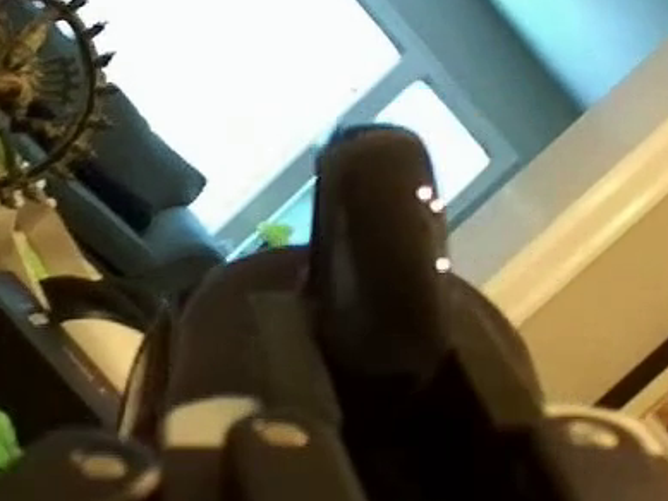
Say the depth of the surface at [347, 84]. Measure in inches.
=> roughly 170.9 in
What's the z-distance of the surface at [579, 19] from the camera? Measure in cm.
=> roughly 389.9 cm
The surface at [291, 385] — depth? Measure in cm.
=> roughly 14.1 cm
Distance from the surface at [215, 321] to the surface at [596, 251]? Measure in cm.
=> roughly 243.8 cm
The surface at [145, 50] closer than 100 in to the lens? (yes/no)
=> no
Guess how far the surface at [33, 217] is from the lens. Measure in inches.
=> roughly 37.0 in
